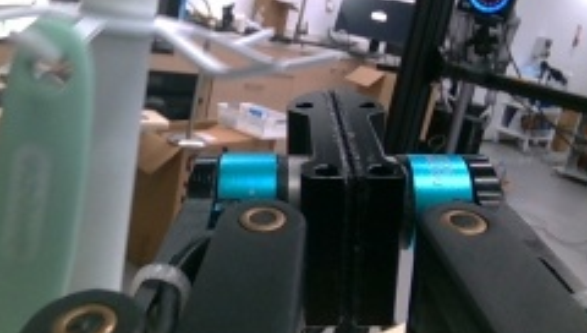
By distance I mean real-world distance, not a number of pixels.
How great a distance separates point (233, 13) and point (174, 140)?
163.6 centimetres

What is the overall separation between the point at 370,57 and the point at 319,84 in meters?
0.45

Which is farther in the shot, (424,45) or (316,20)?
(316,20)

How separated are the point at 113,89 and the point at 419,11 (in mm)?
1392

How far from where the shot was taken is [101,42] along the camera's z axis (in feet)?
0.41

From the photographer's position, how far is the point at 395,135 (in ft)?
4.94

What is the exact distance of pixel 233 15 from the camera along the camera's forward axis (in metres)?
3.21

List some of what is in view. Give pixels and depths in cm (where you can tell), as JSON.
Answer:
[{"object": "mint-green handle", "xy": [37, 189]}, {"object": "white pole", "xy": [118, 126], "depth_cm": 13.5}]

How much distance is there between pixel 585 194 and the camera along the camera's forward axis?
449.4cm

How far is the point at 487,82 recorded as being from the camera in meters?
1.32

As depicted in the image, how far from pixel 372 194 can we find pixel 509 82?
131.2cm

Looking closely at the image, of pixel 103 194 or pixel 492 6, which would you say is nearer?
pixel 103 194

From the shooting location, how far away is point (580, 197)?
4.39 m

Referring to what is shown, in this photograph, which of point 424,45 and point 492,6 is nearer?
point 492,6

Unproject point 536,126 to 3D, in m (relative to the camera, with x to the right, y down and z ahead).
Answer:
(2.544, -0.429, 5.587)

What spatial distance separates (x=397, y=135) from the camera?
150.4 centimetres

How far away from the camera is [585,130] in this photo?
4996mm

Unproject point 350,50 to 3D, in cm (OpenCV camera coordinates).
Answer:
(39.1, -79.5, 358.1)
